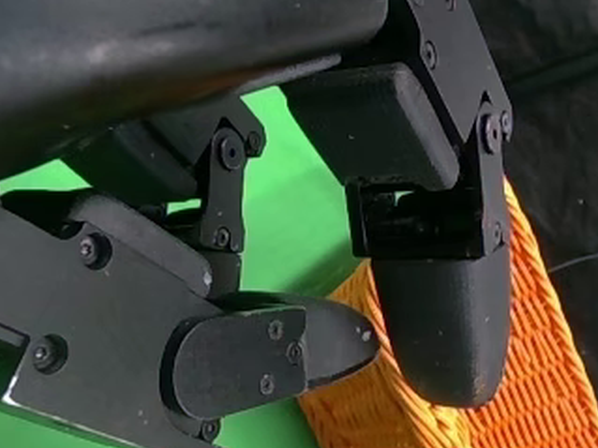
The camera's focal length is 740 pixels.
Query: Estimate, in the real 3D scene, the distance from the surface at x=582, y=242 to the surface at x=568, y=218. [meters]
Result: 0.037 meters
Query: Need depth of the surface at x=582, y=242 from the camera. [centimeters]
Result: 92.3 centimeters
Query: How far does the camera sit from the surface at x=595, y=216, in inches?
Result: 35.6 inches
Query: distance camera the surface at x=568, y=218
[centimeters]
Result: 92.2 centimeters
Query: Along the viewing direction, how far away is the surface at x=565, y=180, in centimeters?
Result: 91.2 centimeters
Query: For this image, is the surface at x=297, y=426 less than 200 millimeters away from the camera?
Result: no
